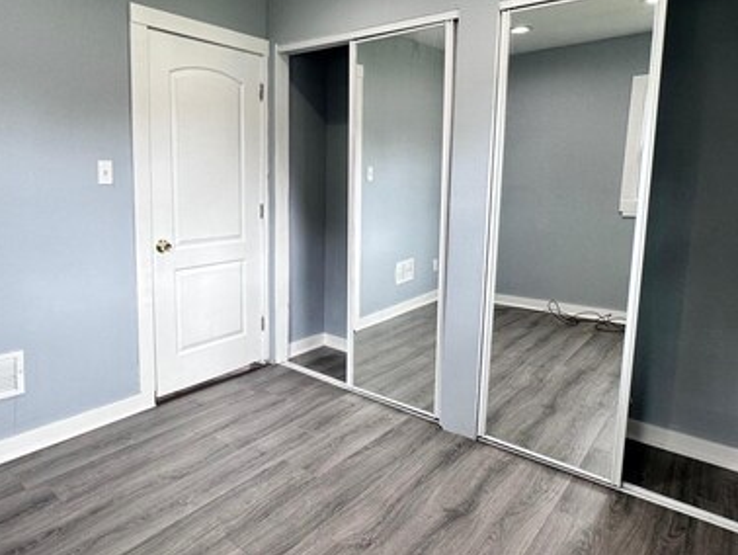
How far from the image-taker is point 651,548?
1.93 m

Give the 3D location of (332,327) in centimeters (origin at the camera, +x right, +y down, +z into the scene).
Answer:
(-31, 37, 390)

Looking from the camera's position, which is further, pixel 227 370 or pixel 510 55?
pixel 227 370

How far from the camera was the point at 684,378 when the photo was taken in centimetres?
255

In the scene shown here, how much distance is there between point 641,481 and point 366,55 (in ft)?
8.67

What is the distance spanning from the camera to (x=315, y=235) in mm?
3680

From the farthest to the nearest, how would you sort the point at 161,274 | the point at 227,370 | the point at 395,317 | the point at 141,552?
the point at 395,317
the point at 227,370
the point at 161,274
the point at 141,552

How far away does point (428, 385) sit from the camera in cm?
320

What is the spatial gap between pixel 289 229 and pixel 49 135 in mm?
1620

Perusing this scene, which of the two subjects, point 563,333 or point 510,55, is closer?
point 510,55

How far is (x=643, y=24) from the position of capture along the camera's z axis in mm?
2321

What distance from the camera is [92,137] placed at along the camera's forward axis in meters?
2.26

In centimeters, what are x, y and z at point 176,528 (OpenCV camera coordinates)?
(-74, 93, 188)

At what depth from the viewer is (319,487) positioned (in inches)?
85.3

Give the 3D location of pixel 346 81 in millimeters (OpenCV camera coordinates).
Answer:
(-181, -1429, 3398)

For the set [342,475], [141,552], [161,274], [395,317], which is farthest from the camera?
[395,317]

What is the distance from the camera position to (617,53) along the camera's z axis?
2774 mm

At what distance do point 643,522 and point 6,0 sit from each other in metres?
3.36

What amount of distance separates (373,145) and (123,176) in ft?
5.46

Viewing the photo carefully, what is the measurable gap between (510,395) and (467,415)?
0.48m

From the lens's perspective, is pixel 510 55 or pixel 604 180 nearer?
pixel 510 55

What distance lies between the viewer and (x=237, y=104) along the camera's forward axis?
2921 millimetres

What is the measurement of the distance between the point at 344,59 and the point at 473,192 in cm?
168
